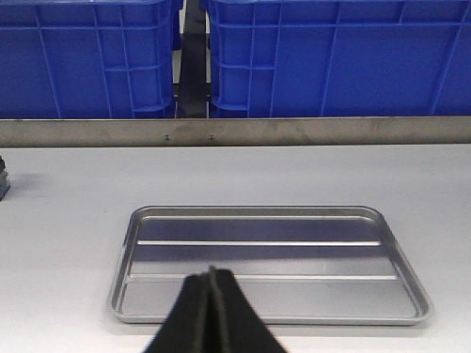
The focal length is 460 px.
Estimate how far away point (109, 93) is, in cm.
57.3
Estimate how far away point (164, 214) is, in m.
0.454
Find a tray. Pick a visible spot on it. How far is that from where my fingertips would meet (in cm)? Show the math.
Where the fingertips would meet: pixel (213, 307), depth ≈ 11.7 cm
Tray: pixel (309, 266), depth ≈ 38.9 cm
Ahead = object depth - fingertip depth = 38.9 - 11.7 = 27.2 cm
Right of the fingertips ≈ 8.8 cm
Down from the fingertips ≈ 4.0 cm
Straight-line distance = √(ahead² + right² + down²) = √(27.2² + 8.8² + 4.0²) = 28.9 cm
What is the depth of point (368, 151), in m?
0.575
